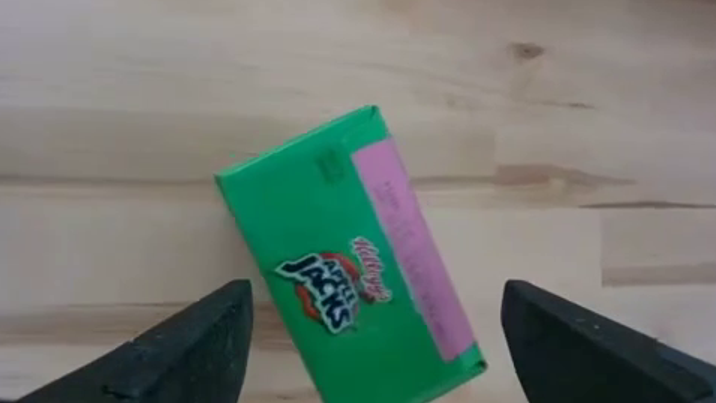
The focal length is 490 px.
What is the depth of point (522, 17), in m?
0.261
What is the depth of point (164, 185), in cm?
21.9
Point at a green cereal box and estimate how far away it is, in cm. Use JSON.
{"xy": [319, 197], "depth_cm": 11.2}
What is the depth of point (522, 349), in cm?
9.7
